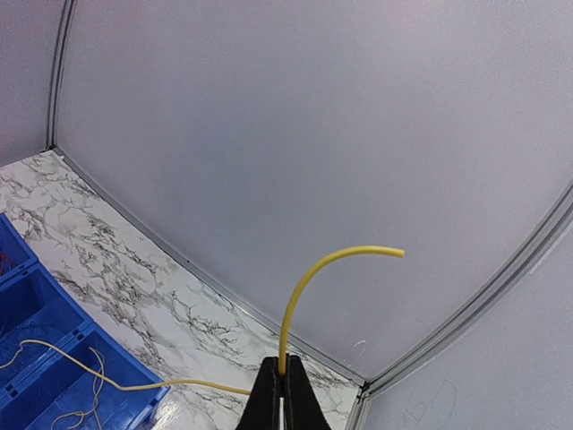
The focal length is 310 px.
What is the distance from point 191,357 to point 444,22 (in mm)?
705

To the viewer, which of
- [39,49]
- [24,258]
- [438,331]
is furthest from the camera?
[39,49]

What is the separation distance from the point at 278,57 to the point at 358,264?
387mm

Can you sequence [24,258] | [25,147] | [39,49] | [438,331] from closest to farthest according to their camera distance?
[24,258] → [438,331] → [39,49] → [25,147]

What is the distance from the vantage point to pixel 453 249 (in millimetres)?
461

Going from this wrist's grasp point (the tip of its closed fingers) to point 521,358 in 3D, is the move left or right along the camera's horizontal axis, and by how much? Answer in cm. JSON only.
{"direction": "right", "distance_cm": 32.5}

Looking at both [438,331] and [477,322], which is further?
[438,331]

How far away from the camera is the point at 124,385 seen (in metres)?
0.416

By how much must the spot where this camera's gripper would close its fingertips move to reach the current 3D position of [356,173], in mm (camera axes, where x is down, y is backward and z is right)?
(-115, -394, 125)

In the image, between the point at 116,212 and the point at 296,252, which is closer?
the point at 296,252

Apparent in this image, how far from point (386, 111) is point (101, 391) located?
2.094ft

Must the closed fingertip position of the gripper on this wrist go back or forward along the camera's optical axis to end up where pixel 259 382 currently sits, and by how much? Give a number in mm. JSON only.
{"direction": "back", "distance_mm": 18}

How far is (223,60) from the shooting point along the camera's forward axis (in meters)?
0.506

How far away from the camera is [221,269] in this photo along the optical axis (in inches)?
27.23

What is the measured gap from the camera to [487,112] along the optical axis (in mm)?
366

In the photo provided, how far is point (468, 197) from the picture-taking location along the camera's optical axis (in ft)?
1.387

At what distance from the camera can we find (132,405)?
0.400 metres

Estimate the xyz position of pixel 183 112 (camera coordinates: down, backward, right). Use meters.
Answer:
(-0.200, -0.579, -0.191)

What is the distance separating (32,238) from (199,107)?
0.481 meters

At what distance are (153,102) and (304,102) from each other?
1.118 feet

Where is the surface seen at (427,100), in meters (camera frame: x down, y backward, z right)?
(-0.164, -0.400, 0.219)

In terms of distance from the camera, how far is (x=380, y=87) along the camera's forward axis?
421 millimetres

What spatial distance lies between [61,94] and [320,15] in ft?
2.639

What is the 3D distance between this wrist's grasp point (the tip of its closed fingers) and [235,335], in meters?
0.562

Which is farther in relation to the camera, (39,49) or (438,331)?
(39,49)

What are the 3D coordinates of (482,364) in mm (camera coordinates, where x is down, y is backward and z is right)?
(235, -367, 314)

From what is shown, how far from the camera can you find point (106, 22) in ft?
1.895
